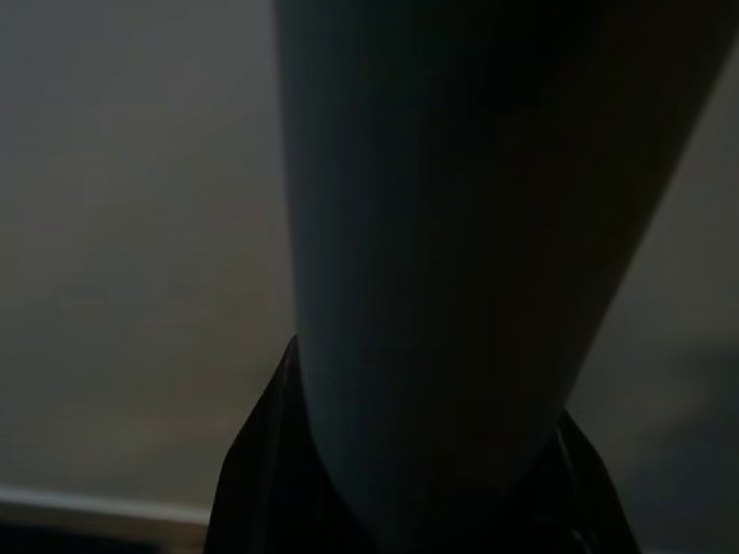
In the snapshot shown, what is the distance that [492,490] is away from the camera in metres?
0.07

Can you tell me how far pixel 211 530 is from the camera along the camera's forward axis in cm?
6.2

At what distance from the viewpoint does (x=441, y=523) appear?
6.7 cm

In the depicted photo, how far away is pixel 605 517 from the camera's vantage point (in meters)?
0.07

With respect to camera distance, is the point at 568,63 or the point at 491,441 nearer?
the point at 568,63

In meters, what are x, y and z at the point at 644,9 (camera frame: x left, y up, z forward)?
(-0.017, 0.017, 0.038)

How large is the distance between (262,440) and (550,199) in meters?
0.04

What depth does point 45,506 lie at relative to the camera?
48.9cm

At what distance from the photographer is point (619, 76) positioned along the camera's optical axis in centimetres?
4.0

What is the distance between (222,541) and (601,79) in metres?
0.05

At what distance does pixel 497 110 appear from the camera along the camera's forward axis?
0.136ft

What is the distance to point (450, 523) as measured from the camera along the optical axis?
0.07 metres

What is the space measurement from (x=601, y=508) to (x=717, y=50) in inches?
1.90

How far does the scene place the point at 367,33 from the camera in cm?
4.1

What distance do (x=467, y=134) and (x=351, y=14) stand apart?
11 millimetres

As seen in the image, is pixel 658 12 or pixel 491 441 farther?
pixel 491 441

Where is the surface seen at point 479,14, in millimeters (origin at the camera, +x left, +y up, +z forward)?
(-7, 17, 38)

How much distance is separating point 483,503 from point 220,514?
0.03 metres

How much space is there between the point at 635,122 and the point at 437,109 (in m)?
0.01

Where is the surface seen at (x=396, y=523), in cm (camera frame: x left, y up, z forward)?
(-0.3, -2.7, 6.7)

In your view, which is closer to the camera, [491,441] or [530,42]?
[530,42]
